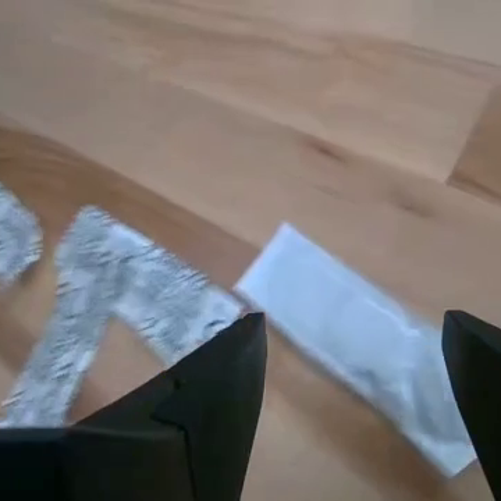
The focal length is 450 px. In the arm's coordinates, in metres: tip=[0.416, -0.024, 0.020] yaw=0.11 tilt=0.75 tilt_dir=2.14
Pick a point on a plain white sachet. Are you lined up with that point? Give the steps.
Plain white sachet: at (345, 324)
Where the gripper would land if lowered vertically: (388, 337)
Gap right in the image ≈ -0.014 m
Gap up in the image ≈ 0.005 m
Image right, in the arm's axes = (cos(yaw), sin(yaw)) = (cos(0.11), sin(0.11)) = (0.994, 0.110)
Image up, in the arm's axes = (-sin(yaw), cos(yaw)) = (-0.110, 0.994)
Move = gap right × image right + gap up × image up = -0.014 × (0.994, 0.110) + 0.005 × (-0.110, 0.994) = (-0.014, 0.003) m
Goal = tip + move = (0.416, -0.024) + (-0.014, 0.003) = (0.402, -0.021) m
Distance to move = √((-0.014)² + 0.003²) = 0.014 m
Lined up (within 0.02 m)? 0.014 < 0.02, so yes
